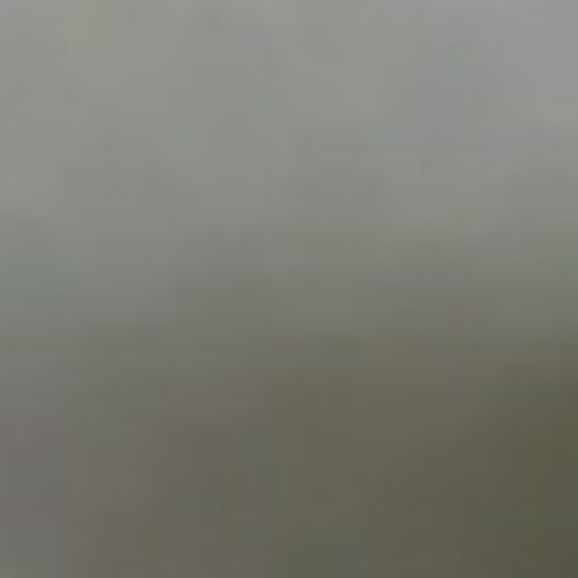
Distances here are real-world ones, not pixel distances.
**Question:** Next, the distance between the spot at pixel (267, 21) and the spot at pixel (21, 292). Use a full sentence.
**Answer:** A string stretched from the spot at pixel (267, 21) to the spot at pixel (21, 292) would measure 0.6 in.

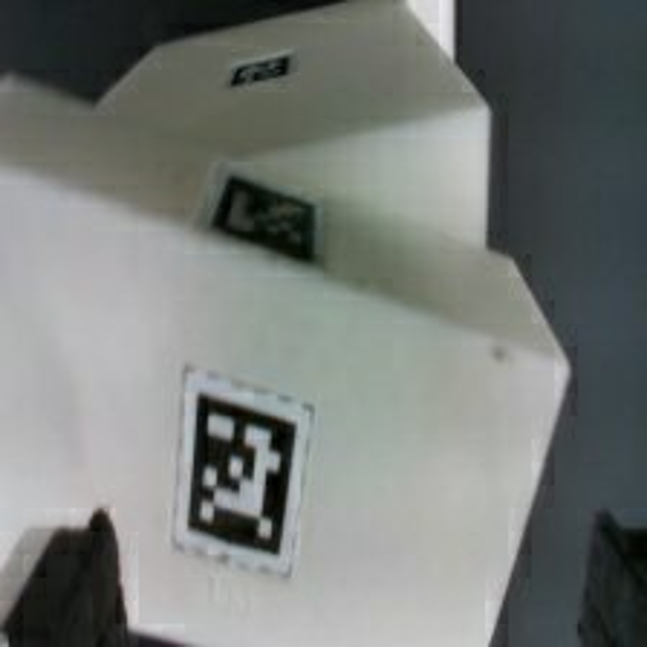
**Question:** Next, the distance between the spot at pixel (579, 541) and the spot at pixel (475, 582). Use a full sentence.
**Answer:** A string stretched from the spot at pixel (579, 541) to the spot at pixel (475, 582) would measure 10.3 in.

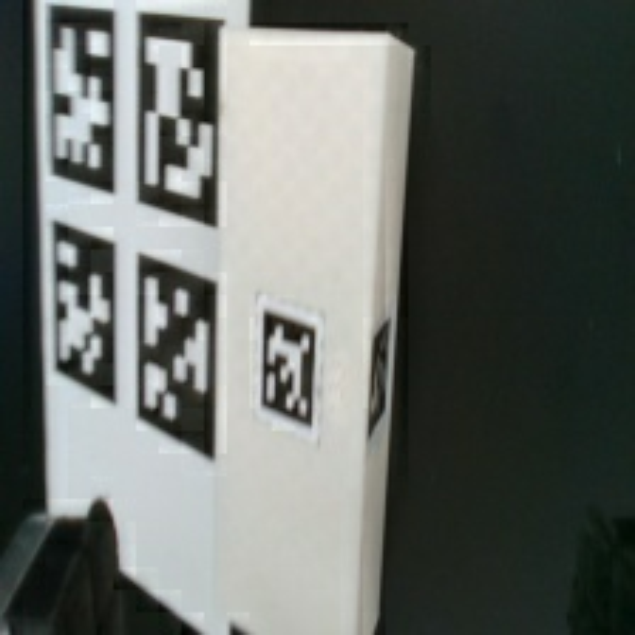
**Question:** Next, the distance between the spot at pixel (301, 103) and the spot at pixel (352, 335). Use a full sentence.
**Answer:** A string stretched from the spot at pixel (301, 103) to the spot at pixel (352, 335) would measure 1.7 in.

